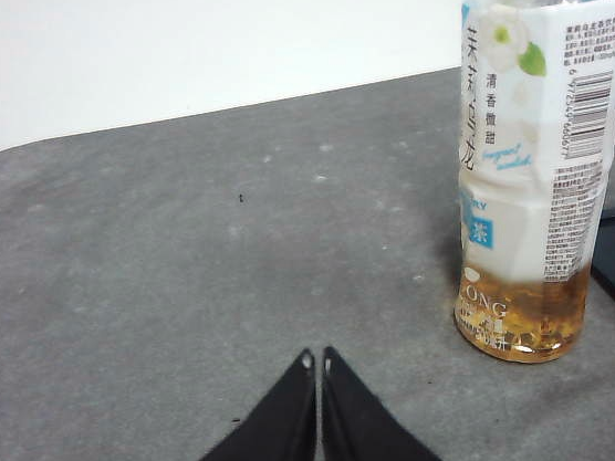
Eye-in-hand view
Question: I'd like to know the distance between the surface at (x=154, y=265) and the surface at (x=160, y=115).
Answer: That's roughly 33cm.

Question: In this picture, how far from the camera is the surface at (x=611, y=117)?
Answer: Its depth is about 20cm.

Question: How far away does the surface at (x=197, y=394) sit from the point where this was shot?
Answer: That's 27cm.

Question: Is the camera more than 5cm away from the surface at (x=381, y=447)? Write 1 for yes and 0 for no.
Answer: 1

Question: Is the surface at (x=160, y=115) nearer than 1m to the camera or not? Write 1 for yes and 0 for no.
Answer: 1

